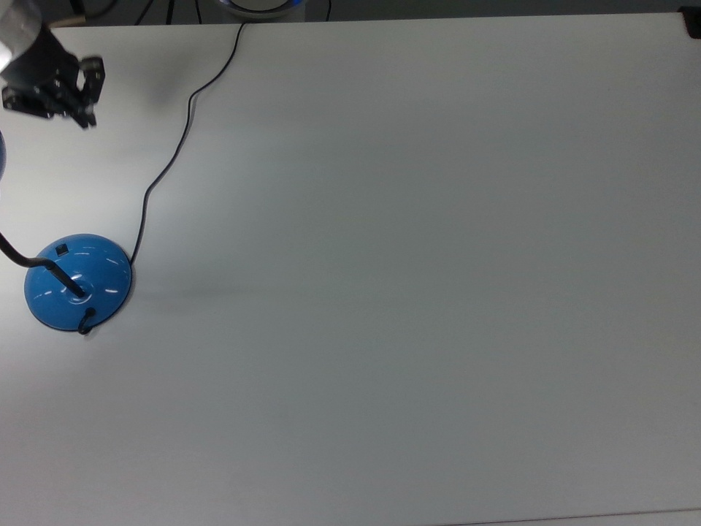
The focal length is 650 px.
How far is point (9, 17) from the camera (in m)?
0.621
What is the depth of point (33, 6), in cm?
65.5
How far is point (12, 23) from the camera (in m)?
0.627
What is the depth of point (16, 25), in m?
0.632
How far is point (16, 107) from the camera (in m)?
0.764
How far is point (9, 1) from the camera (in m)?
0.616
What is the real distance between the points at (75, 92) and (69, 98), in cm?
1.3
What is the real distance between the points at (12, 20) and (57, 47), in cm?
8.1
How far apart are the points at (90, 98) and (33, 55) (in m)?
0.113
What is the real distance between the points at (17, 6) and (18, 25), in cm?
1.8
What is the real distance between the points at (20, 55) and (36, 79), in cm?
3.4
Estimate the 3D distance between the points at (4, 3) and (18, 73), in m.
0.088
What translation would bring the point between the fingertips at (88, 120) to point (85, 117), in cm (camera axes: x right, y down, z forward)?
0.5, 0.1, -2.5
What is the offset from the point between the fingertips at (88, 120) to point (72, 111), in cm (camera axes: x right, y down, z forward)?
-0.7, -0.4, -3.6
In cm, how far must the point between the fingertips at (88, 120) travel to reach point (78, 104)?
5.4
